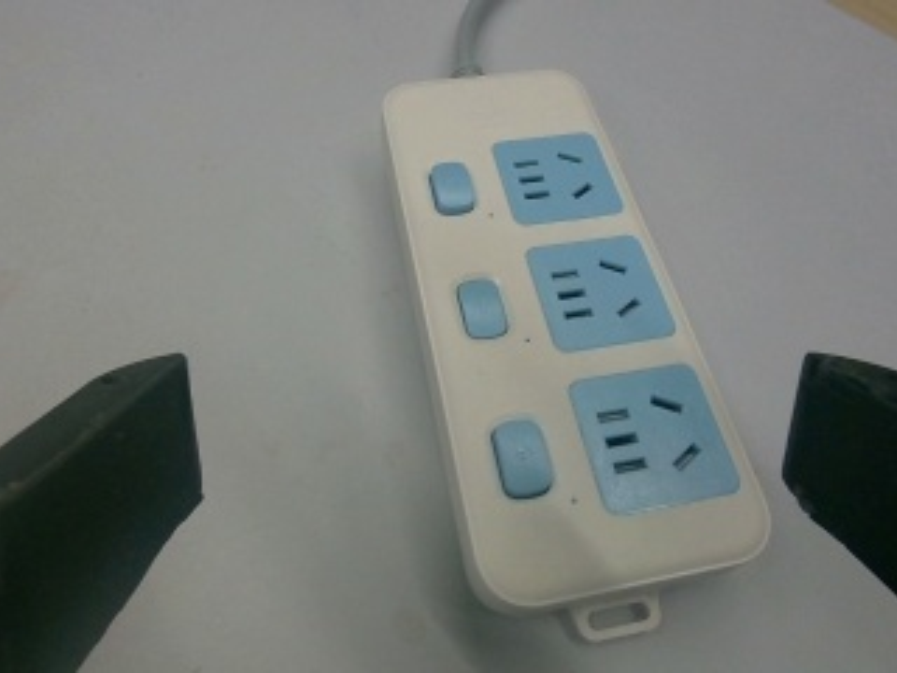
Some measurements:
**Question:** The power strip at (x=609, y=497) and the small blue switch at (x=480, y=301): which one is nearer to the camera?
**Answer:** I'd say the power strip.

**Question:** How wide must the gripper open to fit around the power strip at (x=609, y=497)? A rough figure will do.
**Answer:** About 71 mm.

**Question:** how far between the small blue switch at (x=480, y=301) and the power strip at (x=609, y=497)
A rough figure will do.
**Answer:** The distance is about 60 mm.

**Question:** Can u tell how long the power strip at (x=609, y=497) is
A rough figure will do.
**Answer:** close to 175 mm

